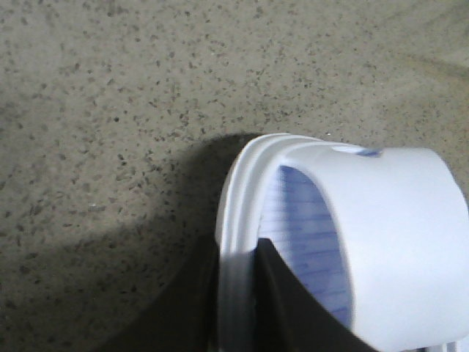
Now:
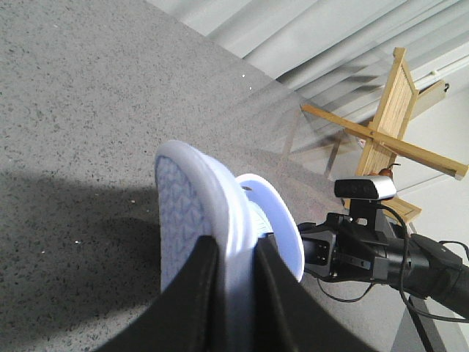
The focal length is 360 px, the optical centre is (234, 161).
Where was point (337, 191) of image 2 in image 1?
out of view
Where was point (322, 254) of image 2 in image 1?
out of view
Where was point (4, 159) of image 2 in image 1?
[206, 53]
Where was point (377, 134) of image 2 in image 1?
out of view
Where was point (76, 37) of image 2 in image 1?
out of view
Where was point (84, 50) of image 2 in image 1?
out of view
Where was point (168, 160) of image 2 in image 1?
moved
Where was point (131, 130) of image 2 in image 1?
[339, 21]
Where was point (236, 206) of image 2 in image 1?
moved
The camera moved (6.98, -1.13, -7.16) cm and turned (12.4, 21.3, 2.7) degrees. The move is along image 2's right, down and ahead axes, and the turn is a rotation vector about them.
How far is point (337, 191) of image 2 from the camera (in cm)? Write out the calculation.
In image 1: out of view, so can't triangulate
Depth by eye ≈ 43.1 cm
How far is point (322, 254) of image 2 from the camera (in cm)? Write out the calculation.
In image 1: out of view, so can't triangulate
Depth by eye ≈ 38.1 cm
